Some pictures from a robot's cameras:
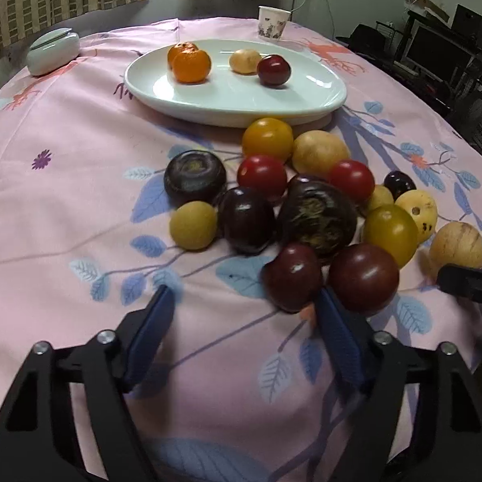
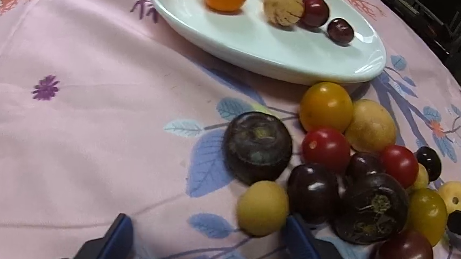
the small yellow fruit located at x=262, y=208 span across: 2.6 centimeters
